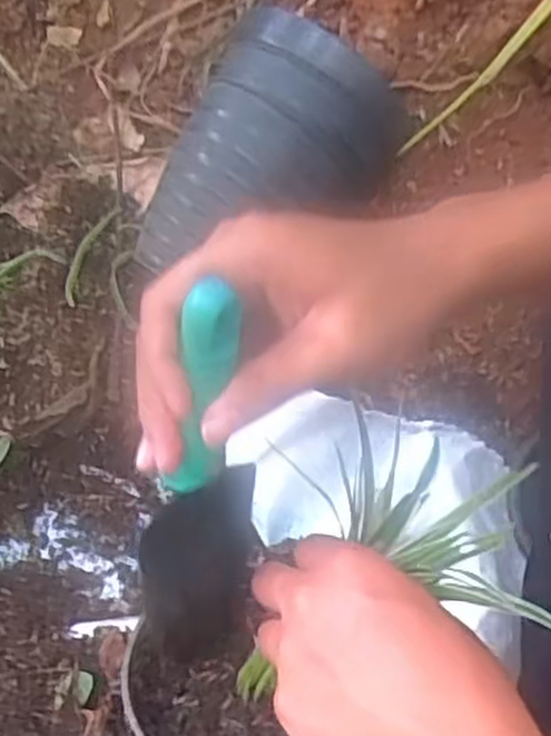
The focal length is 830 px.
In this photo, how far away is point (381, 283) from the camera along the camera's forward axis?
325 mm

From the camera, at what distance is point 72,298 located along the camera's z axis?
0.62 m

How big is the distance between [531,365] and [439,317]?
1.140 ft

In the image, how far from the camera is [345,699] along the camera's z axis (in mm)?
310

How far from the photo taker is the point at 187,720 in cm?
41.0

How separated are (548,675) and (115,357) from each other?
35.5cm

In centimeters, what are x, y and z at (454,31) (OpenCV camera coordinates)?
(13.9, -26.3, 71.2)

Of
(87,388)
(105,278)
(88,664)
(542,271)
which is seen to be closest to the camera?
(542,271)

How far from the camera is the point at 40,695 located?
457 mm

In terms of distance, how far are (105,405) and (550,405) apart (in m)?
0.30

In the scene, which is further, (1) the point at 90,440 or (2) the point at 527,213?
(1) the point at 90,440

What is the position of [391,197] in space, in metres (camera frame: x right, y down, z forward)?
(0.094, -0.138, 0.719)

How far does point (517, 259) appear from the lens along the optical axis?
0.35m

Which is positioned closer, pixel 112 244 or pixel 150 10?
pixel 112 244

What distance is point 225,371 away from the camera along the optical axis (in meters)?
0.33

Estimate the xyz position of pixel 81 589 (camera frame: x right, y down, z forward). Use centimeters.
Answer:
(-12.9, 14.8, 53.2)

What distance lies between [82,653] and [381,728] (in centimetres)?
24.6

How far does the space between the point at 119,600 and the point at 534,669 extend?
0.851ft

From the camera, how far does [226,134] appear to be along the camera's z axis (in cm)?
57.5

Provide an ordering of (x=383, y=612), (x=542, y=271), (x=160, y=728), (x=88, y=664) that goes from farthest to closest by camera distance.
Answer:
(x=88, y=664), (x=160, y=728), (x=542, y=271), (x=383, y=612)

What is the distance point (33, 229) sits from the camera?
66.2cm

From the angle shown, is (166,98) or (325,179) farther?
(166,98)

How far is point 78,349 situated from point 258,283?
321mm
